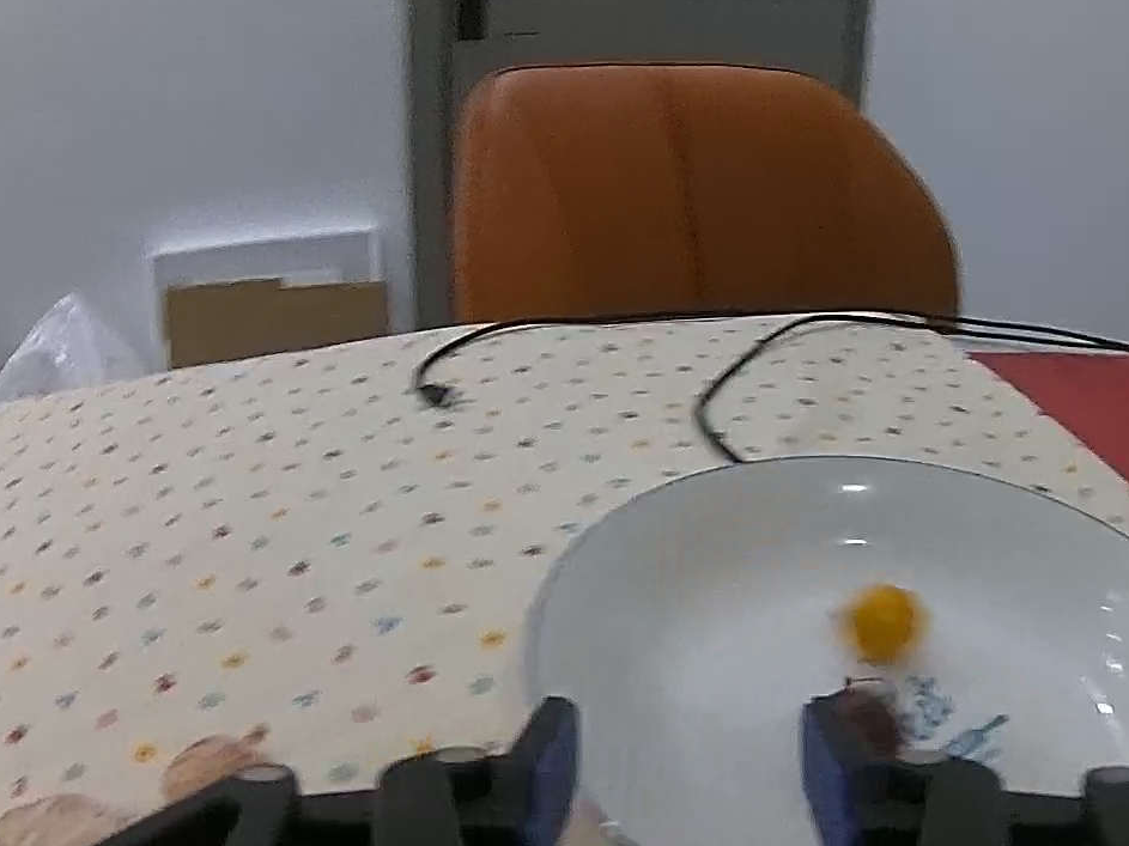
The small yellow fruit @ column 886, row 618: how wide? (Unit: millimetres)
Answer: 25
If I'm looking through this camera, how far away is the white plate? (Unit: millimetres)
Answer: 279
